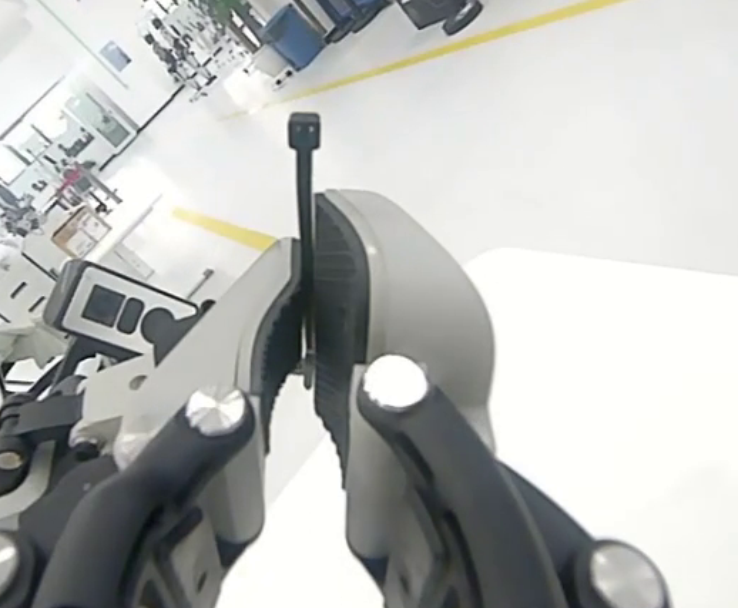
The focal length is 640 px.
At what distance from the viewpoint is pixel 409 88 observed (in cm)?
333.1

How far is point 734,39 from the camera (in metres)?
1.812

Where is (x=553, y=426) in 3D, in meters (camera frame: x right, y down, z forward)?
(0.126, 0.082, 0.478)

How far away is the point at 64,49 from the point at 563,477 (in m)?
7.887

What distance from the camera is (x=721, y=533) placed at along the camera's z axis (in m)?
0.368

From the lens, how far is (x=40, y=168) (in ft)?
22.006

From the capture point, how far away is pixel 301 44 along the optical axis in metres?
5.427

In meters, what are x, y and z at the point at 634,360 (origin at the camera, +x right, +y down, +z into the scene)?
(0.181, 0.035, 0.472)

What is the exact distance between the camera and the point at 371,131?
328.5 centimetres

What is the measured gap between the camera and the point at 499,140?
231.7cm

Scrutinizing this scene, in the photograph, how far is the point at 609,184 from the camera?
176.3 cm

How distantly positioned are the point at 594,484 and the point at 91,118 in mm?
7530

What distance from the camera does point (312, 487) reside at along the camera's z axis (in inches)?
23.32

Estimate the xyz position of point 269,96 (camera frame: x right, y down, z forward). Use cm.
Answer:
(-93.3, -192.9, 558.6)
